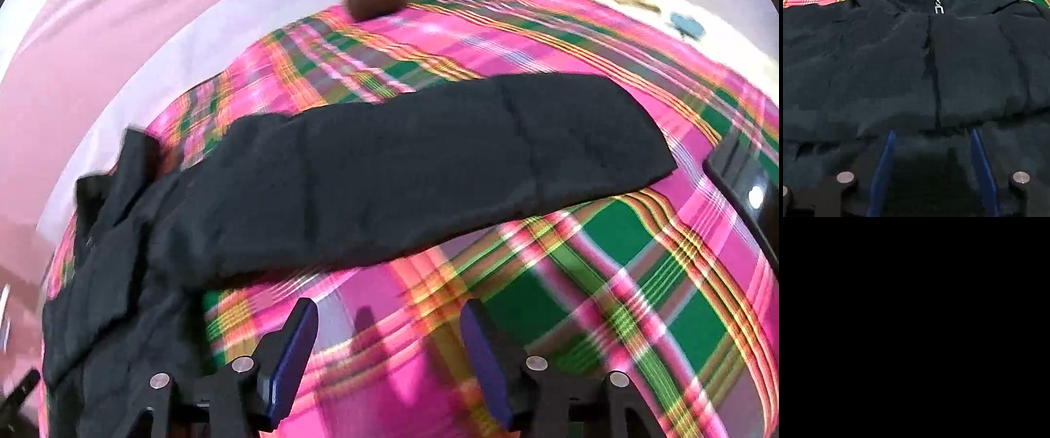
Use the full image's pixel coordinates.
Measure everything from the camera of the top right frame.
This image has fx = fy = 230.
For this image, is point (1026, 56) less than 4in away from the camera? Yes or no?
No.
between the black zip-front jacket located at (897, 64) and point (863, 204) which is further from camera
The black zip-front jacket located at (897, 64).
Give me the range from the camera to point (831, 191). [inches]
Roughly 2.9in.
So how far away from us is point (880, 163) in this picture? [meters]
Roughly 0.093m.
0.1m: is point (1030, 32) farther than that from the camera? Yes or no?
Yes.
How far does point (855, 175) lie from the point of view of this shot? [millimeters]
Roughly 86mm.
